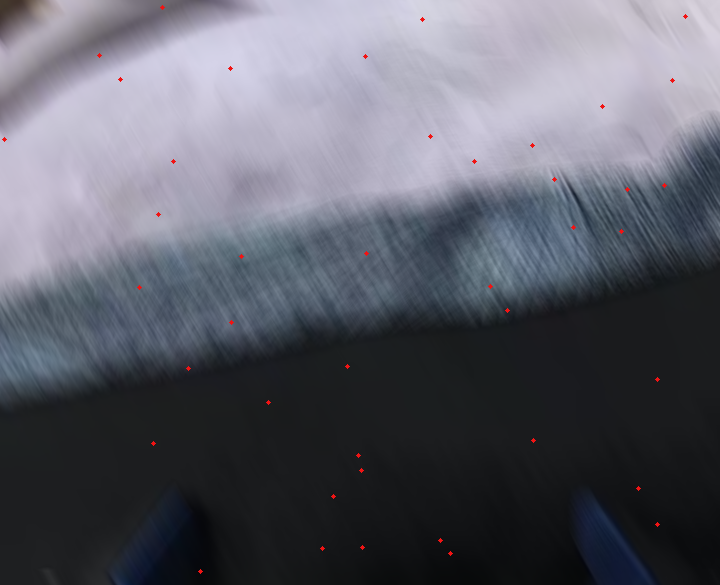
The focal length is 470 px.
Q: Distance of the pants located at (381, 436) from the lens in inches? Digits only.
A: 4.4
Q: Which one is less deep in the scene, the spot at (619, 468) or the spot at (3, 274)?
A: spot at (619, 468)
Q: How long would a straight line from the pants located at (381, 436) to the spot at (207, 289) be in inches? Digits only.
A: 2.6
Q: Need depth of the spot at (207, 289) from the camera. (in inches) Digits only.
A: 5.2
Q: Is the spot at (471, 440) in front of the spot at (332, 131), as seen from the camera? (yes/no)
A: yes
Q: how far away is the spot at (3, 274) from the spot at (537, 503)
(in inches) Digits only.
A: 8.5
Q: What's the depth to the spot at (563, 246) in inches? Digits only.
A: 4.9
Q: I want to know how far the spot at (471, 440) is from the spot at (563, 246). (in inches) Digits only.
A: 2.4
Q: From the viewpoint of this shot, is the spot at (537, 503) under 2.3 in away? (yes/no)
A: no
